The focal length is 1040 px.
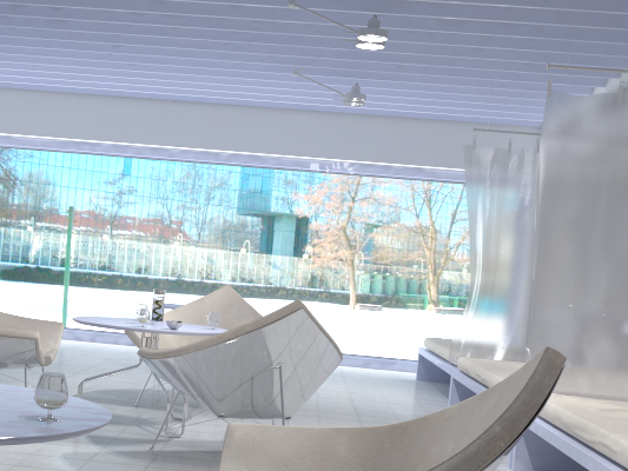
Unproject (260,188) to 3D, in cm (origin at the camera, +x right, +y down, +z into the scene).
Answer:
(-61, -53, 1202)

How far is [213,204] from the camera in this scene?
39.4ft

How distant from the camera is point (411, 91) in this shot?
30.2 ft

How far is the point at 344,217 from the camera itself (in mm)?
12009

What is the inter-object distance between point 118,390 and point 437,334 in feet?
19.3

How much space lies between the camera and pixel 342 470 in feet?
8.32

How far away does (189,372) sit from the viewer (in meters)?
4.42

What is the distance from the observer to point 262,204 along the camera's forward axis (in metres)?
12.0

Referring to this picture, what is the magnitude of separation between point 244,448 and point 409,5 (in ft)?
14.2

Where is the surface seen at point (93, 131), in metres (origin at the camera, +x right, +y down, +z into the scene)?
(-2.17, -1.03, 10.24)

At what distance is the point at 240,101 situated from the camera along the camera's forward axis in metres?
10.2

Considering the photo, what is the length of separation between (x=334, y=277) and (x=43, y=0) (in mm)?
5960

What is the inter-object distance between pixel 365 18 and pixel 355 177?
5.33 metres

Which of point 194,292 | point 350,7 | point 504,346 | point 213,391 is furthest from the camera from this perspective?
point 194,292

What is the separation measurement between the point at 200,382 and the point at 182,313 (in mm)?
2192

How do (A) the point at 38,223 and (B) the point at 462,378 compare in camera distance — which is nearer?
(B) the point at 462,378

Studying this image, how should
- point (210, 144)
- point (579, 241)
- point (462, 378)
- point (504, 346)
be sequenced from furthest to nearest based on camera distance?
1. point (210, 144)
2. point (504, 346)
3. point (462, 378)
4. point (579, 241)

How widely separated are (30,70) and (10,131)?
125cm

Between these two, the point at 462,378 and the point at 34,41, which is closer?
the point at 462,378

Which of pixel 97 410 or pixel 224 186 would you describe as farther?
pixel 224 186

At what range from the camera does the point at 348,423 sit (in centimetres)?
624

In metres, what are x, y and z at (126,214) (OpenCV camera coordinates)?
(-2.17, -0.24, 11.99)

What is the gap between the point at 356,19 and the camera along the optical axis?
6.74 metres
